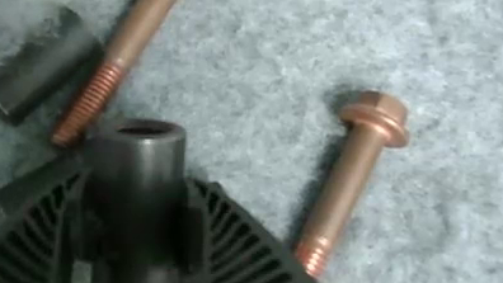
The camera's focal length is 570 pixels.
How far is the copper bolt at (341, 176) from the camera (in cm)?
15.6
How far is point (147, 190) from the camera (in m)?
0.118
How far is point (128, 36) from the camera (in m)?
0.163
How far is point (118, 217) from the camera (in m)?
0.118
